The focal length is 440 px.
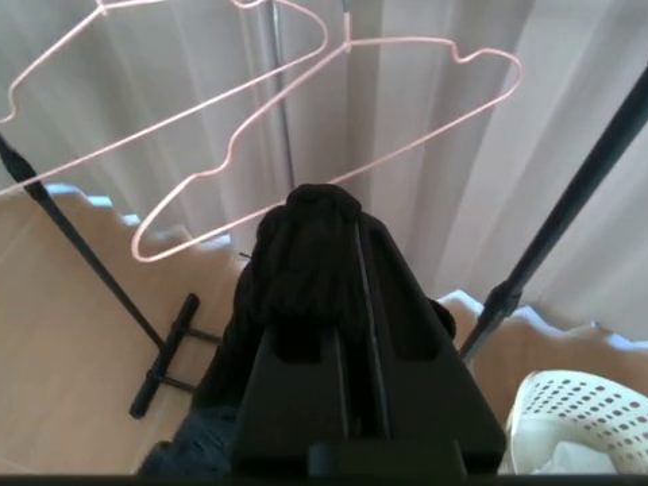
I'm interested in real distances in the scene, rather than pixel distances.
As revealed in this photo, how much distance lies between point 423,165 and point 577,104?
31.4 centimetres

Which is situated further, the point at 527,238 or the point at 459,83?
the point at 527,238

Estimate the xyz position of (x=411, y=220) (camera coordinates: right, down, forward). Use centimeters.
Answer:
(22.6, -5.7, 115.6)

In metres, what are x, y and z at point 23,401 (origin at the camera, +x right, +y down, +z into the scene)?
(-0.891, 0.471, 1.254)

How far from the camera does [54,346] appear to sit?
1355 mm

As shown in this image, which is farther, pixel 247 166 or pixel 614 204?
pixel 247 166

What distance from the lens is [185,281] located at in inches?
59.02

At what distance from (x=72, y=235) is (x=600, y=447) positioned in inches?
52.72

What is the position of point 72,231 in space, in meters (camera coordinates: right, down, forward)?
(-0.488, -0.022, 0.829)

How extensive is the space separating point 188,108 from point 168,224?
24.09 inches

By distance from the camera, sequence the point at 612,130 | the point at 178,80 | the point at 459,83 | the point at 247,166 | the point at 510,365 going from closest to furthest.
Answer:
1. the point at 612,130
2. the point at 459,83
3. the point at 178,80
4. the point at 247,166
5. the point at 510,365

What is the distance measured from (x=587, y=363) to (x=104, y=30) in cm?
153.7

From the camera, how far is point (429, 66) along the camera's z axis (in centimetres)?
76.6

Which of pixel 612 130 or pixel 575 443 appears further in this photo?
pixel 575 443

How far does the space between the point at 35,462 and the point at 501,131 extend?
1421mm

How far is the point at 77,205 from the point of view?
1695 millimetres

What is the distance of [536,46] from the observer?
675 millimetres

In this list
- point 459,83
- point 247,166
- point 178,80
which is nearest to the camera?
point 459,83

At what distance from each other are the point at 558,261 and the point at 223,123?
881mm

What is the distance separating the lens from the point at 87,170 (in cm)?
145.3

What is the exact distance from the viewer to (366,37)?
2.431 ft

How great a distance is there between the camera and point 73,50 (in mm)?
959

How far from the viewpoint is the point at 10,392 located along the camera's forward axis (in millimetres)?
1269
